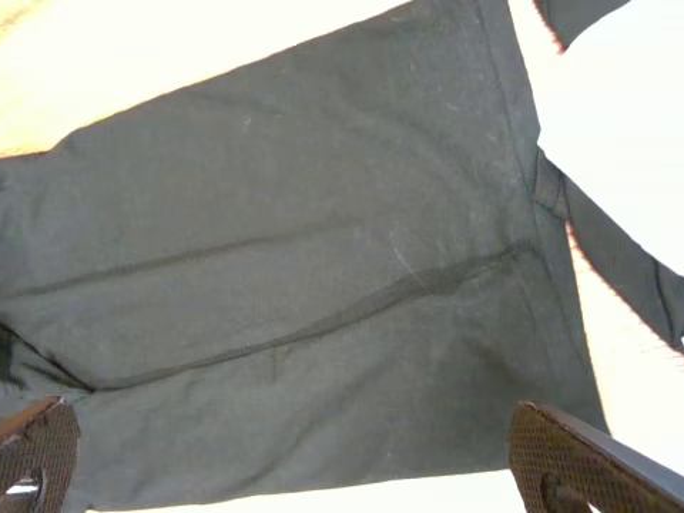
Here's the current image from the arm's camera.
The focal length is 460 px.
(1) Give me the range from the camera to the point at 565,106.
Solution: About 31.5 centimeters
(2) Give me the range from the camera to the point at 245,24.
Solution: About 37.6 centimeters
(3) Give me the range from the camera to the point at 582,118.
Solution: About 31.0 centimeters
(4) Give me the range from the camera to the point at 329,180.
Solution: About 36.2 centimeters
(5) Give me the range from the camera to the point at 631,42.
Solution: About 29.7 centimeters
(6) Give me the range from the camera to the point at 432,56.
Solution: About 34.2 centimeters
